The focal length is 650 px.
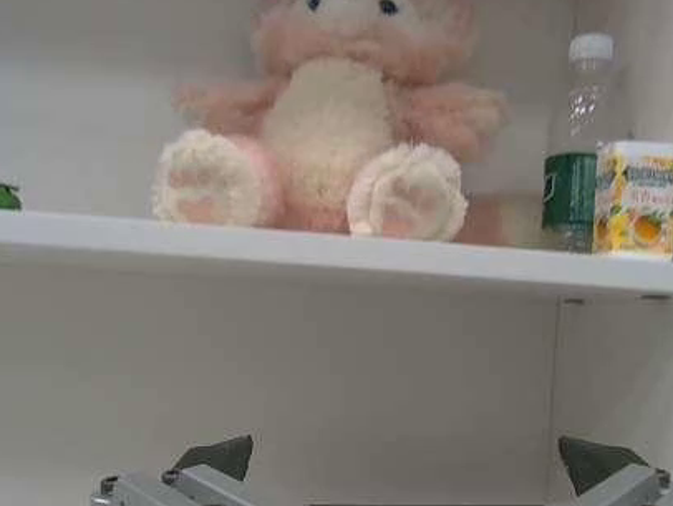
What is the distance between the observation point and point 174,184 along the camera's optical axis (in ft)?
1.33

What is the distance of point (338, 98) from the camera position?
19.10 inches

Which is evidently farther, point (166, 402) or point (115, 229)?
point (166, 402)

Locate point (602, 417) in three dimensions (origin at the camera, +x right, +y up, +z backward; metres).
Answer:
(0.208, -0.129, -0.490)

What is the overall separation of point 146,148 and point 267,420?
0.889ft

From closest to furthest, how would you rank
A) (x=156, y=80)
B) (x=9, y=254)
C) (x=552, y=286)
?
(x=552, y=286)
(x=9, y=254)
(x=156, y=80)

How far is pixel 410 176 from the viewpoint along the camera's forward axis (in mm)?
382

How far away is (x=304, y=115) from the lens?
482 mm

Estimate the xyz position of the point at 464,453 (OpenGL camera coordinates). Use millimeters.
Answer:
(121, -189, -593)

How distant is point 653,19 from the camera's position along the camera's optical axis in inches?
18.47

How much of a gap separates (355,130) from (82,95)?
11.22 inches

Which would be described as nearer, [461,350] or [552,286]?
[552,286]

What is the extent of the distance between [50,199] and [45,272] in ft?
0.22

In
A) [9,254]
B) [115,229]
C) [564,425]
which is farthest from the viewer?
[564,425]

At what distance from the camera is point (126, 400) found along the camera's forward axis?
58.9cm

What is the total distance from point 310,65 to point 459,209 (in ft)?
0.63

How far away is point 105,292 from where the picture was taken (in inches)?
23.51

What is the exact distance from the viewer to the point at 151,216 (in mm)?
601

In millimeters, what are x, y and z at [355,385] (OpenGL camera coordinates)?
(18, -123, -595)

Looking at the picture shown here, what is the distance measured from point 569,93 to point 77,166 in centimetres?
42.7

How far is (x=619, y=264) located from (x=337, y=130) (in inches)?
8.39

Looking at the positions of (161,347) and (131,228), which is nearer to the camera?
(131,228)

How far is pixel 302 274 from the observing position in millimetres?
451
